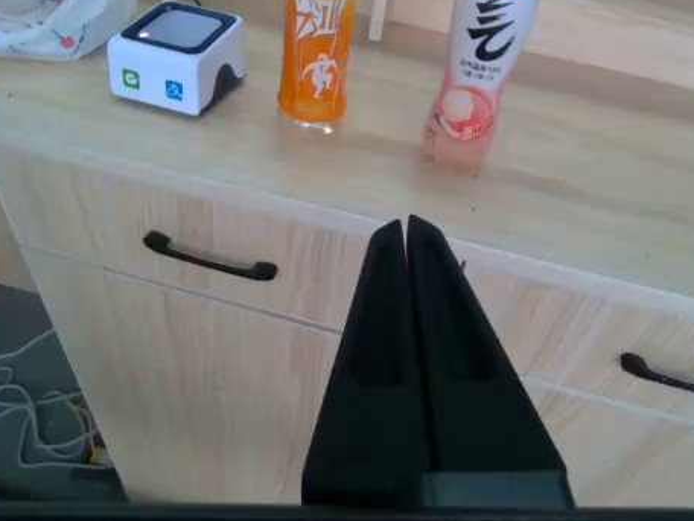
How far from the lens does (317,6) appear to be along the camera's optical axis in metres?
0.412

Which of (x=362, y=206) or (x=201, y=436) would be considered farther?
(x=201, y=436)

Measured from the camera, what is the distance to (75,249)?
1.587 ft

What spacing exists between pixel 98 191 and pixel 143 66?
129 millimetres

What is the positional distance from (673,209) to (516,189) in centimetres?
16.9

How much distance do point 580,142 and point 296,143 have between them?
328mm

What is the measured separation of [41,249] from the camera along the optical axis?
1.632 ft

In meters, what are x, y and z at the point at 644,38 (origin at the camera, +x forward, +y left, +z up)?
(0.695, -0.431, 0.321)

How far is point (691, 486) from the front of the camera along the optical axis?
0.569 metres

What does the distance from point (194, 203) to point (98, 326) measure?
0.254 m

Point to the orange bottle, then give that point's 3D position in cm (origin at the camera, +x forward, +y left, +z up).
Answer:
(318, 51), at (44.0, 2.5, 18.5)

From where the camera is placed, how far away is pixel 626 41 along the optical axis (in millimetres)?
704

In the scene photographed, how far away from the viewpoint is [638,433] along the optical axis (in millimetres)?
515

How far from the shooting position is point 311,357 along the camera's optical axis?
521mm

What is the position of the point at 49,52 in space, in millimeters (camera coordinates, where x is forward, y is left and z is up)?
(542, 317, 222)

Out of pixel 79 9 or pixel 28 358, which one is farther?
pixel 28 358

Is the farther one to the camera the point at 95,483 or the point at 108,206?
the point at 95,483

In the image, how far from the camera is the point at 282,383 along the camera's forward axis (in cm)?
56.9
